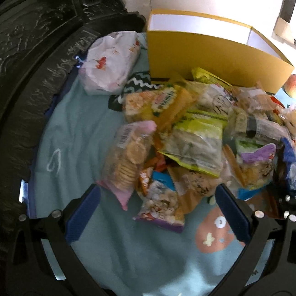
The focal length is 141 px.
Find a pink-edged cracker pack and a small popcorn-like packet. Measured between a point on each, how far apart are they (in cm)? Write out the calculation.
Pink-edged cracker pack: at (127, 157), depth ~ 15.5 cm
Small popcorn-like packet: at (162, 205), depth ~ 16.2 cm
Gap in the image plane ~ 7.2 cm
Depth gap = 16.2 - 15.5 = 0.7 cm
Total distance = sqrt(gap in the image plane**2 + depth gap**2) = sqrt(7.2**2 + 0.7**2) = 7.2 cm
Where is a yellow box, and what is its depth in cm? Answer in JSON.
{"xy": [214, 57], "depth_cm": 19.6}
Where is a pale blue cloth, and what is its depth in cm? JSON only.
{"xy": [77, 127], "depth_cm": 23.8}
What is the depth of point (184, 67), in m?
0.226
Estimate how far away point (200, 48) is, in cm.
18.3
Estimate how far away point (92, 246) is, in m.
0.153
